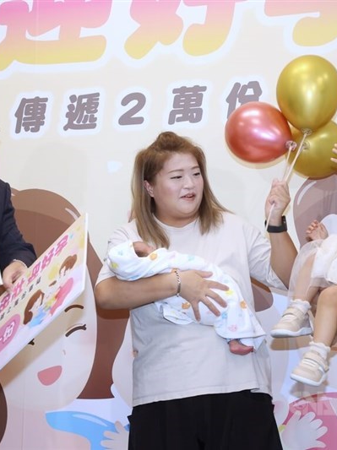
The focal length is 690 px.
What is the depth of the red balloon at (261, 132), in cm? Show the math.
Endpoints: (224, 133), (291, 133)
Real size: about 24.8 cm
Size in the image = 291 - 224 = 67 px
Depth = focal length * real size / size in the image = 690 * 24.8 / 67 = 255.4 cm
